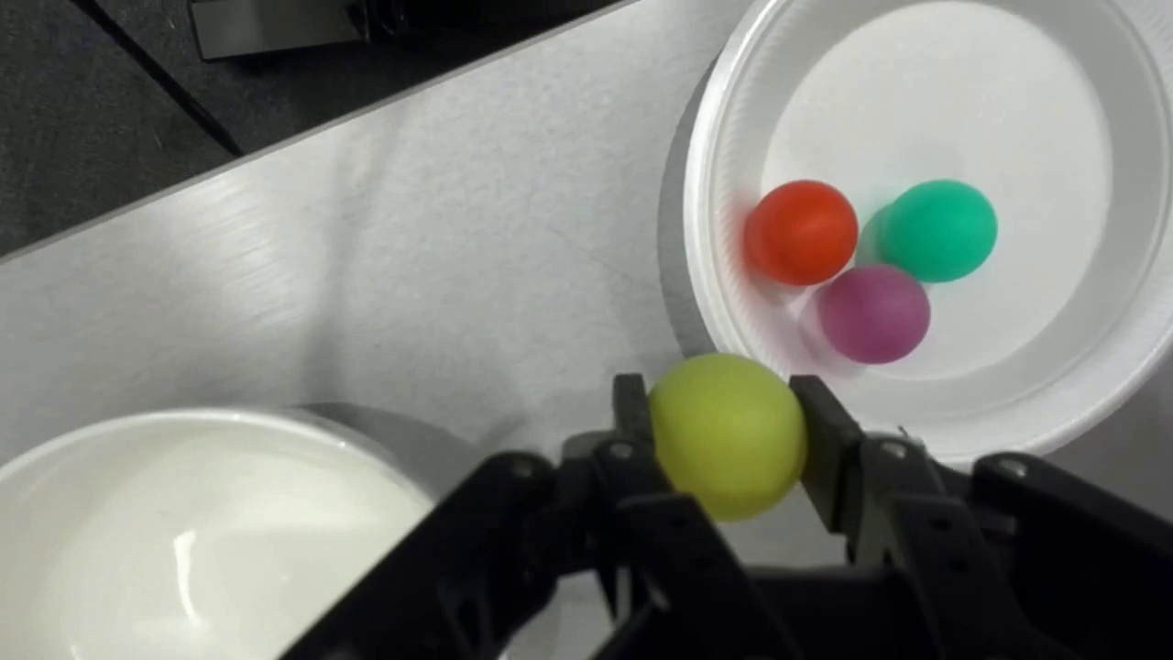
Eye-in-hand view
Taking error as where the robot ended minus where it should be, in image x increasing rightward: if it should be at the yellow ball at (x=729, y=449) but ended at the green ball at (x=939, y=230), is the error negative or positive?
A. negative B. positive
B
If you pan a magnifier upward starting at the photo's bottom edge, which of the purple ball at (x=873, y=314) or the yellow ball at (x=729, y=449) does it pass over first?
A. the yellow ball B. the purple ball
A
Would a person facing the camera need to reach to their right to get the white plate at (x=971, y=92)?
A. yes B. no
B
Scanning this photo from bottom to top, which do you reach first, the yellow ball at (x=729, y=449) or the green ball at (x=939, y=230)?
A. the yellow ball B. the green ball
A
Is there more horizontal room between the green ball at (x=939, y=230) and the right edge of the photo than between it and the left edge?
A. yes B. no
B
